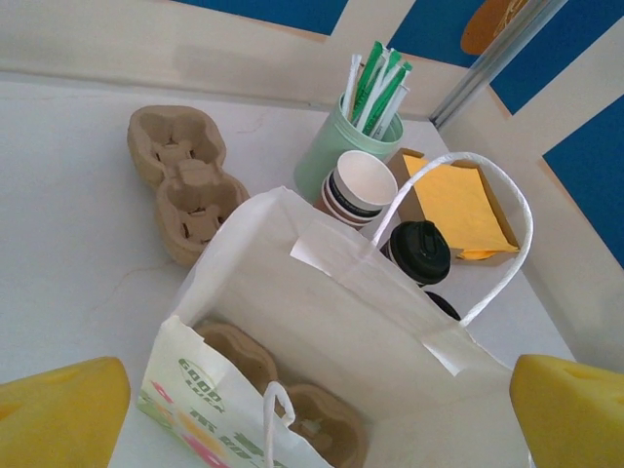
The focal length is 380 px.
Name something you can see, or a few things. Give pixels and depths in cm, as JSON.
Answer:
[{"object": "coffee", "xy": [419, 251], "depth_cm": 47.5}, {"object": "bag", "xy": [322, 302], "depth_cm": 31.7}, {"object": "carrier", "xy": [239, 353], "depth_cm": 39.5}, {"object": "table", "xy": [78, 283], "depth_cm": 40.5}]

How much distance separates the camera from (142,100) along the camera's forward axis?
1.885 feet

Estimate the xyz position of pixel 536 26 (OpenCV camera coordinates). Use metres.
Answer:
(0.447, -0.412, 0.756)

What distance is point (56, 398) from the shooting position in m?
0.07

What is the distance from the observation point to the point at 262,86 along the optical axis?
0.70 meters

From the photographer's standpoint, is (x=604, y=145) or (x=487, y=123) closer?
(x=604, y=145)

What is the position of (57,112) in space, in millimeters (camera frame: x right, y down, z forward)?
(-337, -159, 500)

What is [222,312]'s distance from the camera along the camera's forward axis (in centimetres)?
39.8

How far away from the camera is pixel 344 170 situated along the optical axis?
479 millimetres

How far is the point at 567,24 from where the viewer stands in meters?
0.72

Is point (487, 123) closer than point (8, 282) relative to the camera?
No

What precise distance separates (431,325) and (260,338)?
0.667ft

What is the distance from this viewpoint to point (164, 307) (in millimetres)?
430

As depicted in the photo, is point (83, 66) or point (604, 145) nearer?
point (83, 66)

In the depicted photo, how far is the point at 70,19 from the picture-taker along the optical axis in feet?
1.63

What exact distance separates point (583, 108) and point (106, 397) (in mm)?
872

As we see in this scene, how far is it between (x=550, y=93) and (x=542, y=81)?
31mm

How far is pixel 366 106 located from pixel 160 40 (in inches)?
12.57
